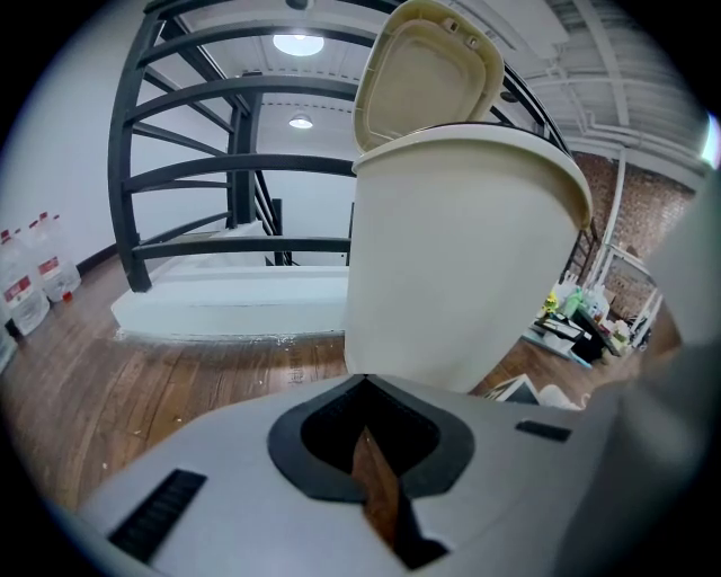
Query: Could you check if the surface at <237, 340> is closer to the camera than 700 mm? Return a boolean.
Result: true
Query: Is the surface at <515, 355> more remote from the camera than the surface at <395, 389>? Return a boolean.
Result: true
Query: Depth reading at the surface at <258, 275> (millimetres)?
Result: 465 mm
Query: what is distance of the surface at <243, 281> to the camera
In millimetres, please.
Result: 425 mm
